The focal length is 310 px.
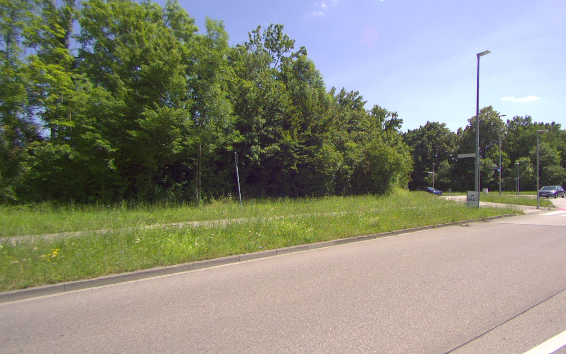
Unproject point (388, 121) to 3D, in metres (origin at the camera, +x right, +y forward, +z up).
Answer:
(11.45, 32.82, 5.69)

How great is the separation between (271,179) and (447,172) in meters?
59.9

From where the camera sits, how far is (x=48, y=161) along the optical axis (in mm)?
14507

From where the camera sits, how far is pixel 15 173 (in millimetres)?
14439

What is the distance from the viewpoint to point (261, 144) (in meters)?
20.4

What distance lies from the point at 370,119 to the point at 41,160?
2974 centimetres

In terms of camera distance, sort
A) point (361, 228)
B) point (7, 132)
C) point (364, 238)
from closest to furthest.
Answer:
point (364, 238) → point (361, 228) → point (7, 132)

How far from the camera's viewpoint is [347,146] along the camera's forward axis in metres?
25.3

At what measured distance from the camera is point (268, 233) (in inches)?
322

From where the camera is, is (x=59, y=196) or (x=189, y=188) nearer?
(x=59, y=196)

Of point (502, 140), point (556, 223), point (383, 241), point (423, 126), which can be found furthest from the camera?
point (423, 126)

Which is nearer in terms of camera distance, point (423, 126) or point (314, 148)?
point (314, 148)

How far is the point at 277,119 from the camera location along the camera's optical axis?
23.5m

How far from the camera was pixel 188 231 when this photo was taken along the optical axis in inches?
293

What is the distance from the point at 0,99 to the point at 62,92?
239 centimetres

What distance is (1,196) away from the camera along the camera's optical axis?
14000 mm

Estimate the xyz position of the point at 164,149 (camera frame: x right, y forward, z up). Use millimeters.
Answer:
(-6062, 15713, 1361)

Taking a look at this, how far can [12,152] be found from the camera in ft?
46.0

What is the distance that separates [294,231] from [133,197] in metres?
11.9

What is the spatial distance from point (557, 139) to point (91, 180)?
300ft

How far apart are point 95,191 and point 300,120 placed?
1284 centimetres

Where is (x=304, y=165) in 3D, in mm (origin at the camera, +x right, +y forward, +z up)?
(1829, 25623, 962)

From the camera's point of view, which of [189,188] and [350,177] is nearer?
[189,188]
